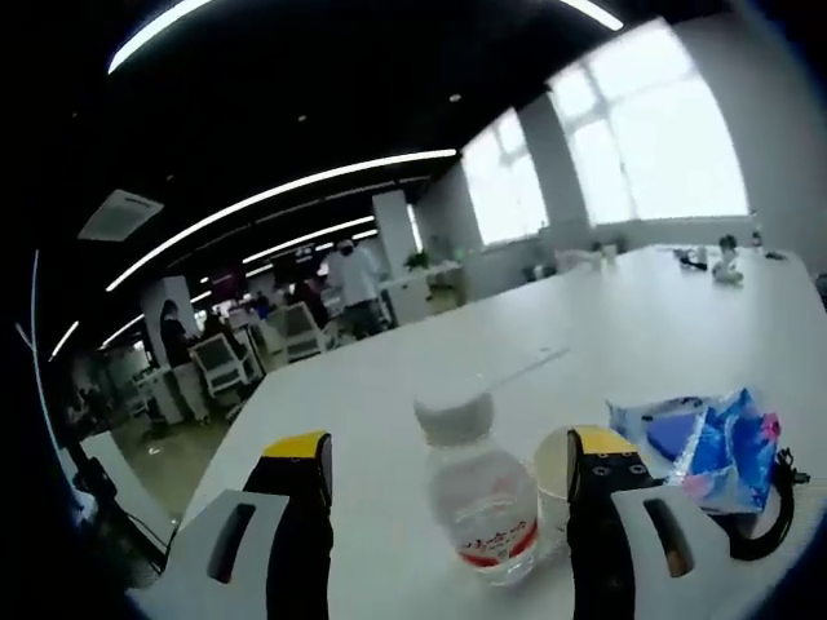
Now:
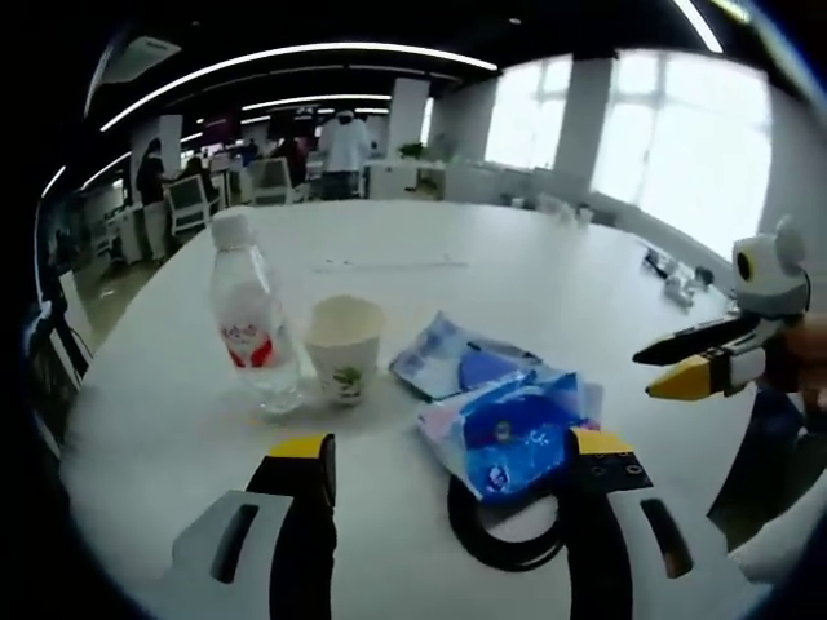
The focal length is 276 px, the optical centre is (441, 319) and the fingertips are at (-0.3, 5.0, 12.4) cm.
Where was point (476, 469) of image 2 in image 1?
[744, 498]
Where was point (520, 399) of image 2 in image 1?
[732, 431]
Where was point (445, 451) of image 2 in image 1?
[713, 506]
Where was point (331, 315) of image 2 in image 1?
[548, 455]
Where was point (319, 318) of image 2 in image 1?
[540, 463]
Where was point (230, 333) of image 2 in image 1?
[488, 542]
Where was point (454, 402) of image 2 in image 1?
[682, 469]
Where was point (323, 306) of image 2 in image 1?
[541, 450]
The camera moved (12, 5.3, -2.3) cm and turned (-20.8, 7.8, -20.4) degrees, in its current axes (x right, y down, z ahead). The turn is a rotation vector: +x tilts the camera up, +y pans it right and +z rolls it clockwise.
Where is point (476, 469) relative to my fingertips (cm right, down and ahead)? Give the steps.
Same point in image 1: (744, 498)
Lens distortion: too large to triangulate
Depth ≈ 15.8 cm
Right of the camera ≈ 2.2 cm
Down from the camera ≈ 9.7 cm
Offset = (right, down, depth) − fingertips = (2.2, 9.7, 15.8) − (-0.3, 5.0, 12.4) = (2.5, 4.7, 3.4) cm
Would closing now pinch that exact spot? no
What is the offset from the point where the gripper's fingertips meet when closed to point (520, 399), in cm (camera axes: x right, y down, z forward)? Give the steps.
Same point in image 1: (732, 431)
Lens distortion: too large to triangulate
Depth ≈ 20.1 cm
Right of the camera ≈ 6.1 cm
Down from the camera ≈ 6.2 cm
Offset = (right, down, depth) − fingertips = (6.1, 6.2, 20.1) − (-0.3, 5.0, 12.4) = (6.4, 1.2, 7.7) cm
Would closing now pinch that exact spot? no
